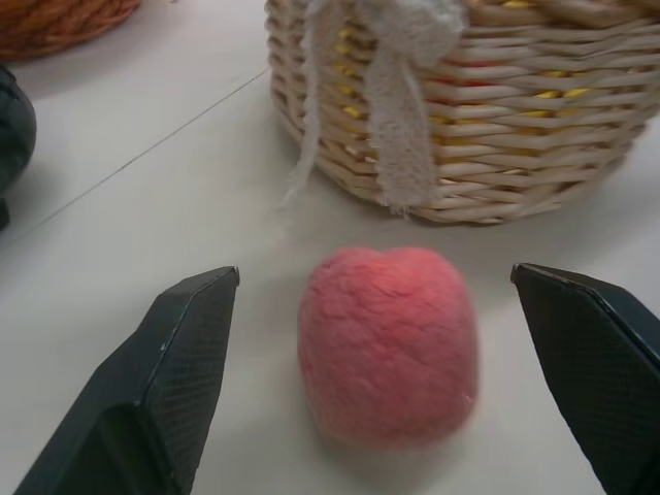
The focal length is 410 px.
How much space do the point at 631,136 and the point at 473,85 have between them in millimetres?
86

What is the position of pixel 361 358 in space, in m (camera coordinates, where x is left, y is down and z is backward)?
(-0.009, 0.028, -0.104)

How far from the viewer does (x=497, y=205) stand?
0.173 meters

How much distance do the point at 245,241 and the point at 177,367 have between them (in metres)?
0.136

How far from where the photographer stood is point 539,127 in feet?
0.476

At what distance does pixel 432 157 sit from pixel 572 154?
56 millimetres

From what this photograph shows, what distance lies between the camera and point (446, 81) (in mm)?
137

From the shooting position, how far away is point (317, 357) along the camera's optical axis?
0.112m

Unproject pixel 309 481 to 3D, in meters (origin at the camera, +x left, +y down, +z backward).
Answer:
(0.005, 0.070, -0.122)

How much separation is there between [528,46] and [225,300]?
11.7cm

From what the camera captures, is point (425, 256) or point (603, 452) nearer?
point (603, 452)

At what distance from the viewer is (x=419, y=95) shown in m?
0.142

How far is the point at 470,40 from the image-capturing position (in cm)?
12.3

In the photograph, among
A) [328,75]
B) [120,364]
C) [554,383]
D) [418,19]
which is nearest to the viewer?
[120,364]

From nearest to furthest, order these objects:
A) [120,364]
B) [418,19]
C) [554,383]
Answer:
[120,364]
[554,383]
[418,19]

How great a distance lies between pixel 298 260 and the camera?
0.189 metres

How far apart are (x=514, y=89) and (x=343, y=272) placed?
0.278ft

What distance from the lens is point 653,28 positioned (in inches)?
5.01

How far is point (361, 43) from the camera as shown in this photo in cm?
14.9

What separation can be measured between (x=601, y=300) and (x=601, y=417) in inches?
0.79

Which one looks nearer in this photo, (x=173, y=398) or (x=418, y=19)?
(x=173, y=398)

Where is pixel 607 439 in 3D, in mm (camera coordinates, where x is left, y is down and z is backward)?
(-47, 32, -68)

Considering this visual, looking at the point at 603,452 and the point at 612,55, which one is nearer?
the point at 603,452
